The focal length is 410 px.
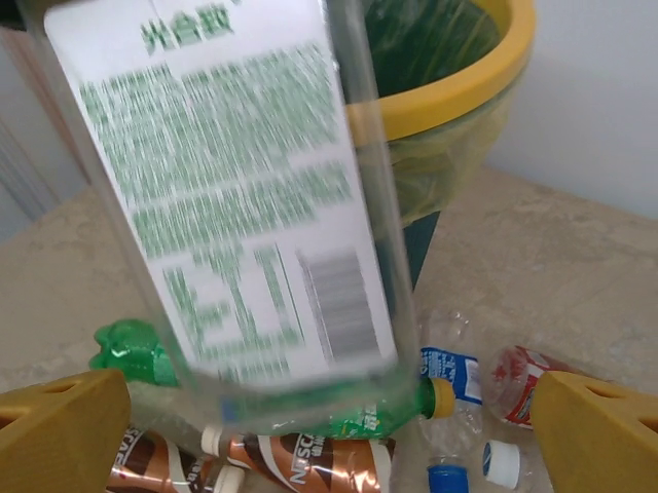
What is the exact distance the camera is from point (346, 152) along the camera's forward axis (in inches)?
3.41

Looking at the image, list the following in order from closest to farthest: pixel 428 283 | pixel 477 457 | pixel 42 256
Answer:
pixel 477 457, pixel 428 283, pixel 42 256

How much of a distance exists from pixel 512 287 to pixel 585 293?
0.262ft

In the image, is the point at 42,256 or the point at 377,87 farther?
the point at 42,256

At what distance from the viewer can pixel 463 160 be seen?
0.23 m

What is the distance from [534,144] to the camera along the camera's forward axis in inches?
22.22

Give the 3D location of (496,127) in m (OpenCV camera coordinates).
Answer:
(0.101, -0.070, 0.241)

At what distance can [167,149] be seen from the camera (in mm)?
85

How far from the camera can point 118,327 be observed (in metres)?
0.39

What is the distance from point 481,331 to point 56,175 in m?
0.67

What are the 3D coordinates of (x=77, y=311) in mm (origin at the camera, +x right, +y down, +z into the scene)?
(-291, 79, 470)

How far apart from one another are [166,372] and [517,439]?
1.034 feet

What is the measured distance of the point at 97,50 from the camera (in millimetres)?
78

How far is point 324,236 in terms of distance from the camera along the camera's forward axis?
9.2 centimetres

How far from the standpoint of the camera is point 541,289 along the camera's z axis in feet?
1.51

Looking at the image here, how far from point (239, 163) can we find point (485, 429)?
1.191 ft

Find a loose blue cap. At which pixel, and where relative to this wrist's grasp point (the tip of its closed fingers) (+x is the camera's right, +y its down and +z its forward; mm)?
(444, 478), offset (91, 149, 219)

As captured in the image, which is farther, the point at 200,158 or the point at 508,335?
the point at 508,335
